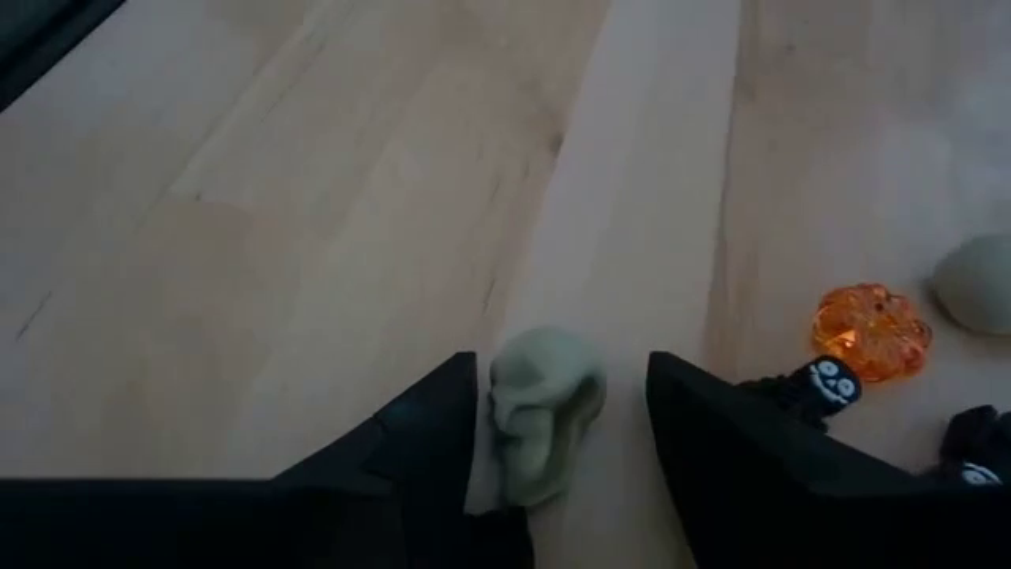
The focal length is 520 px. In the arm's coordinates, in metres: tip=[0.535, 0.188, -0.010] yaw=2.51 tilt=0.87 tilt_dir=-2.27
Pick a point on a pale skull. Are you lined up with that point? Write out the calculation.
Pale skull: at (544, 413)
Where the gripper would land if lowered vertically: (557, 375)
Gap right in the picture: about -0.004 m
Gap up in the picture: about -0.009 m
Picture right, in the arm's axes = (cos(yaw), sin(yaw)) = (cos(2.51), sin(2.51)) = (-0.807, 0.590)
Picture up, in the arm's axes = (-sin(yaw), cos(yaw)) = (-0.590, -0.807)
Move = gap right * picture right + gap up * picture up = -0.004 * (-0.807, 0.590) + (-0.009) * (-0.590, -0.807) = (0.009, 0.005) m
New position = tip + move = (0.535, 0.188) + (0.009, 0.005) = (0.544, 0.193) m
Distance to move = sqrt(0.009^2 + 0.005^2) = 0.010 m
Lined up (within 0.02 m)? 0.010 < 0.02, so yes
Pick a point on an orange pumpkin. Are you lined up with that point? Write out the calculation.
Orange pumpkin: at (872, 329)
Where the gripper would land if lowered vertically: (557, 375)
Gap right in the picture: about 0.066 m
Gap up in the picture: about 0.008 m
Picture right, in the arm's axes = (cos(yaw), sin(yaw)) = (cos(2.51), sin(2.51)) = (-0.807, 0.590)
Picture up, in the arm's axes = (-sin(yaw), cos(yaw)) = (-0.590, -0.807)
Move = gap right * picture right + gap up * picture up = 0.066 * (-0.807, 0.590) + 0.008 * (-0.590, -0.807) = (-0.058, 0.032) m
New position = tip + move = (0.535, 0.188) + (-0.058, 0.032) = (0.477, 0.220) m
Distance to move = sqrt((-0.058)^2 + 0.032^2) = 0.066 m
Lined up (within 0.02 m)? 0.066 >= 0.02, so no
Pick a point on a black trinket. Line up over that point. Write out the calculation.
Black trinket: at (822, 388)
Where the gripper would land if lowered vertically: (557, 375)
Gap right in the picture: about 0.049 m
Gap up in the picture: about -0.005 m
Picture right, in the arm's axes = (cos(yaw), sin(yaw)) = (cos(2.51), sin(2.51)) = (-0.807, 0.590)
Picture up, in the arm's axes = (-sin(yaw), cos(yaw)) = (-0.590, -0.807)
Move = gap right * picture right + gap up * picture up = 0.049 * (-0.807, 0.590) + (-0.005) * (-0.590, -0.807) = (-0.037, 0.033) m
New position = tip + move = (0.535, 0.188) + (-0.037, 0.033) = (0.498, 0.221) m
Distance to move = sqrt((-0.037)^2 + 0.033^2) = 0.050 m
Lined up before the move (within 0.02 m)? 0.050 >= 0.02, so no
